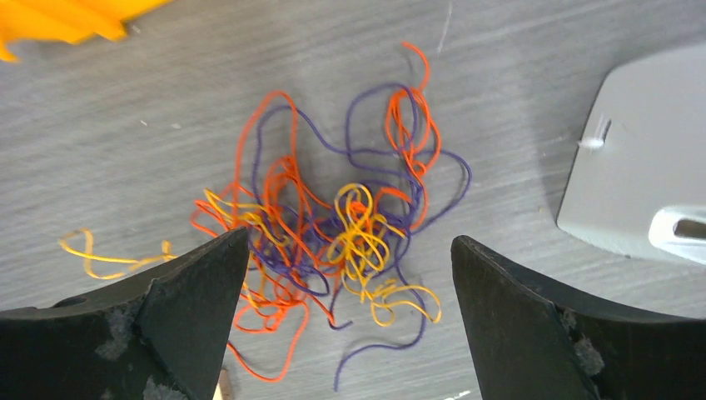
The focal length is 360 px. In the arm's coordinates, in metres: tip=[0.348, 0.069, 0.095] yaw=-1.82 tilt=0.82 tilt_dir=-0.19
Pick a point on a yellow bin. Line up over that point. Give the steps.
Yellow bin: at (42, 20)
Going straight down, the gripper lands at: (358, 220)
Gap right in the picture ≈ -0.161 m
Gap up in the picture ≈ 0.108 m
Picture right, in the arm's axes = (cos(yaw), sin(yaw)) = (cos(-1.82), sin(-1.82)) = (-0.247, -0.969)
Picture up, in the arm's axes = (-sin(yaw), cos(yaw)) = (0.969, -0.247)
Move = gap right × picture right + gap up × picture up = -0.161 × (-0.247, -0.969) + 0.108 × (0.969, -0.247) = (0.144, 0.129) m
New position = tip + move = (0.348, 0.069) + (0.144, 0.129) = (0.492, 0.198) m
Distance to move = √(0.144² + 0.129²) = 0.193 m
Lined up already (within 0.02 m)? 0.193 ≥ 0.02, so no
